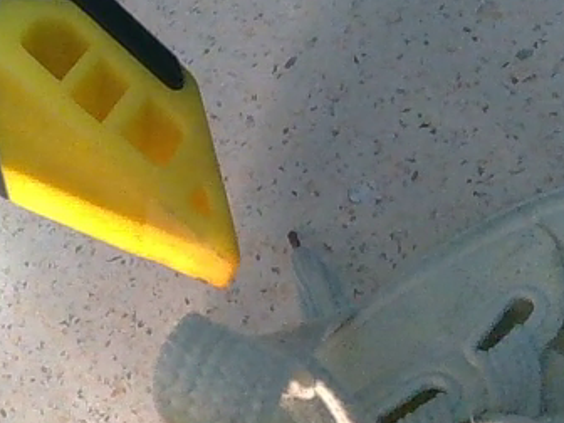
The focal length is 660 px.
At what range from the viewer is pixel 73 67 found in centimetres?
12.1

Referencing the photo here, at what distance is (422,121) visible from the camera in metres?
0.24

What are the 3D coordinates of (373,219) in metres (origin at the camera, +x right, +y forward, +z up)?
(0.031, 0.234, -0.003)

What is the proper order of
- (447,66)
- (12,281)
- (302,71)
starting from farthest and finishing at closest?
(12,281) → (302,71) → (447,66)

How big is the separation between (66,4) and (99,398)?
0.18 meters

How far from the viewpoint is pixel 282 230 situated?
0.24 meters

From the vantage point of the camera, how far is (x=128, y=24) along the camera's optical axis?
12.2 centimetres

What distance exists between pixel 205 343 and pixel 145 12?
0.834 feet

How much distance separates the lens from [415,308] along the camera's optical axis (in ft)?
0.58

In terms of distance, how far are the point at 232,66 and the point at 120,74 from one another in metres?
0.16

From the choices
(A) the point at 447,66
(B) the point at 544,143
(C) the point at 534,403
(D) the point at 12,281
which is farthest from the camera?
(D) the point at 12,281

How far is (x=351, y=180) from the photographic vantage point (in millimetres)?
242

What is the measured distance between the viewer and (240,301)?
0.797 feet

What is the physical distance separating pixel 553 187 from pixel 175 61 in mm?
140

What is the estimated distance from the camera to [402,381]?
157mm

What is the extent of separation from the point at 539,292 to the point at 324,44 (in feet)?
0.46

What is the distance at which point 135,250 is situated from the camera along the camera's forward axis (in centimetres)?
13.8

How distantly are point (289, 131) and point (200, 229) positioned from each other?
143 mm

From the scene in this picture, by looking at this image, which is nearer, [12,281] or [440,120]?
[440,120]

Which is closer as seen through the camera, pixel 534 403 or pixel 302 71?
pixel 534 403

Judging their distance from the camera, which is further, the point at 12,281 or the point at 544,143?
the point at 12,281

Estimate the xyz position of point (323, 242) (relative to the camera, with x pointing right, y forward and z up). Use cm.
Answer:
(1.4, 23.8, -1.1)

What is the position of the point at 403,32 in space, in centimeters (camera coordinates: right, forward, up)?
(4.5, 25.2, 6.6)
